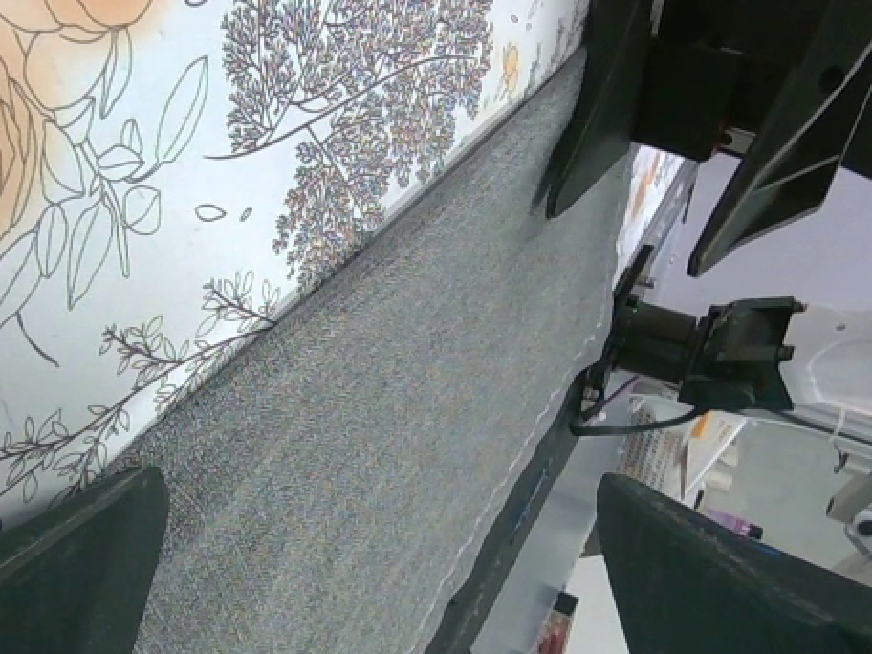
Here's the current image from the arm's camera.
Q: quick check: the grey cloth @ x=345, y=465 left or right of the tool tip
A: left
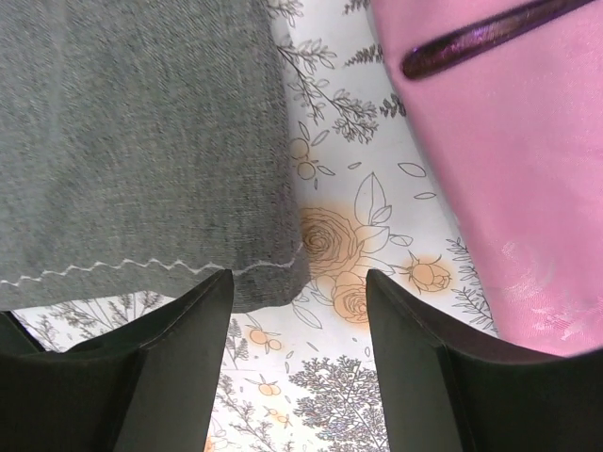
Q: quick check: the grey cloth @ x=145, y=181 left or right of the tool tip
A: left
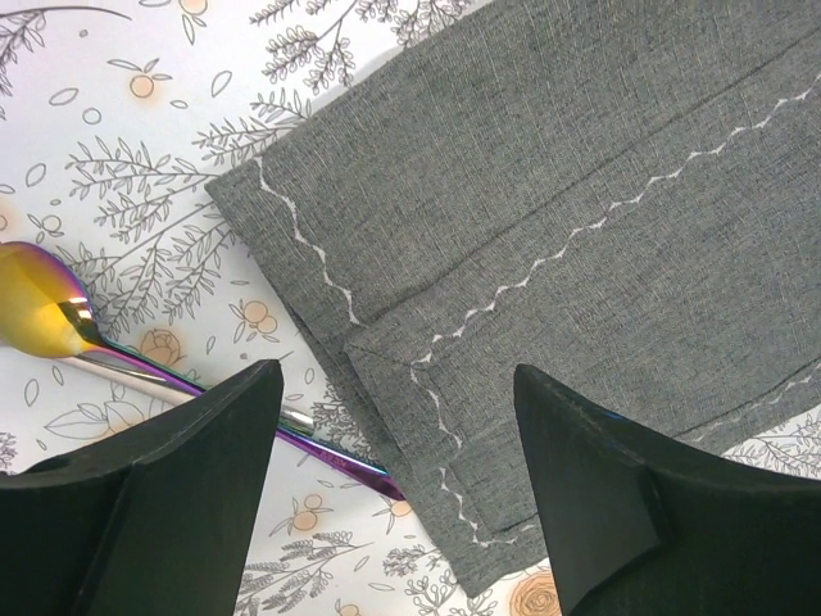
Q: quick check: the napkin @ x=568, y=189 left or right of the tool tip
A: right
